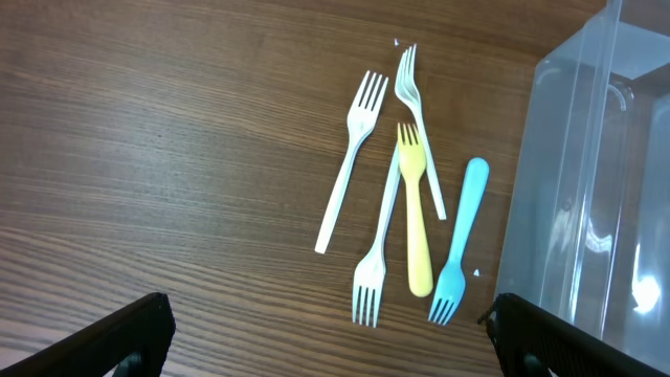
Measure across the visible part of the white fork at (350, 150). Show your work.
Real span ≈ 17.8 cm
Edge pixels: (317, 252), (377, 73)
Apparent span = √((377 − 317)² + (252 − 73)²) = 189 px
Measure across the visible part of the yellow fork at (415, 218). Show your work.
Real span ≈ 15.6 cm
Edge pixels: (410, 125), (420, 296)
Apparent span = √((420 − 410)² + (296 − 125)²) = 171 px
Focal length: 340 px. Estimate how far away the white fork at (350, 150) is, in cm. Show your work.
Depth = focal length × real span / apparent span = 340 × 17.8 / 189 = 32.0 cm
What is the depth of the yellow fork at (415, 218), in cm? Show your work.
Depth = focal length × real span / apparent span = 340 × 15.6 / 171 = 31.0 cm
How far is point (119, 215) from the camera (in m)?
0.291
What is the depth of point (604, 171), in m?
0.330
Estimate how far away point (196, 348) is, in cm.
28.2
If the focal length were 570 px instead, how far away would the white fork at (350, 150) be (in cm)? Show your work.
Depth = focal length × real span / apparent span = 570 × 17.8 / 189 = 53.7 cm
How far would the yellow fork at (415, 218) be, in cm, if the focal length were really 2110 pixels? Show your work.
Depth = focal length × real span / apparent span = 2110 × 15.6 / 171 = 192.5 cm
